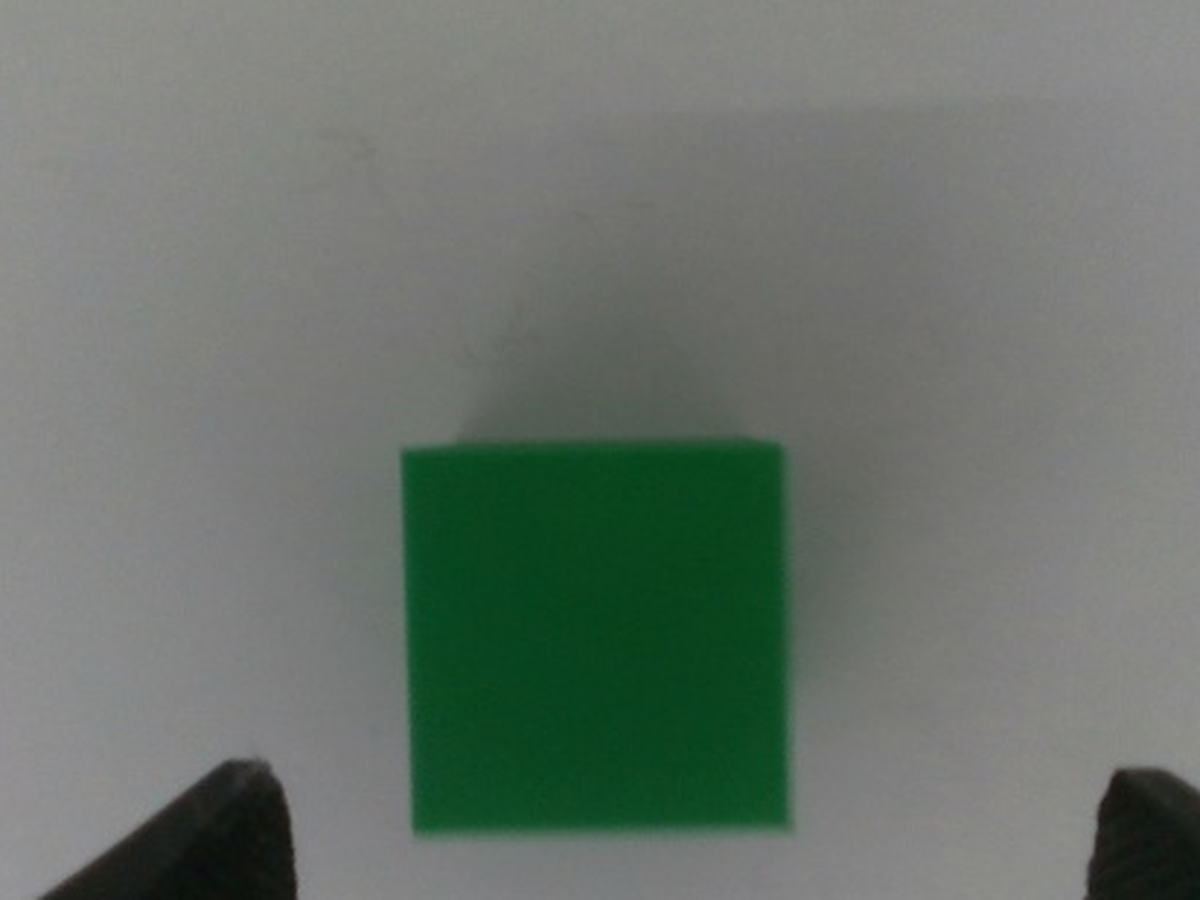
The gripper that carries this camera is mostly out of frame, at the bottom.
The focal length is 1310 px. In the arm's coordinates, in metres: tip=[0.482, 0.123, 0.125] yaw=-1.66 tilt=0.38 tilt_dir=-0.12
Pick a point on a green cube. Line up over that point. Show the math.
Green cube: at (595, 551)
Where the gripper would land: (653, 769)
Error right in the picture: about -0.008 m
Error up in the picture: about 0.028 m
Picture right, in the arm's axes = (cos(yaw), sin(yaw)) = (cos(-1.66), sin(-1.66)) = (-0.089, -0.996)
Picture up, in the arm's axes = (-sin(yaw), cos(yaw)) = (0.996, -0.089)
Move = error right * picture right + error up * picture up = -0.008 * (-0.089, -0.996) + 0.028 * (0.996, -0.089) = (0.029, 0.005) m
Target = tip + move = (0.482, 0.123) + (0.029, 0.005) = (0.511, 0.128) m
Length of the move = sqrt(0.029^2 + 0.005^2) = 0.029 m
Already lined up (within 0.02 m)? 0.029 >= 0.02, so no
